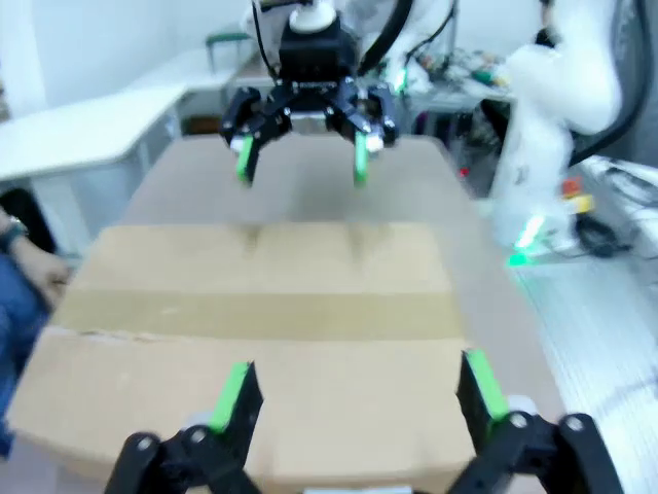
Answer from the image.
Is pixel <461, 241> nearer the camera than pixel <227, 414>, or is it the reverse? Of pixel <461, 241> and pixel <227, 414>, the one in front from the camera's view is pixel <227, 414>.
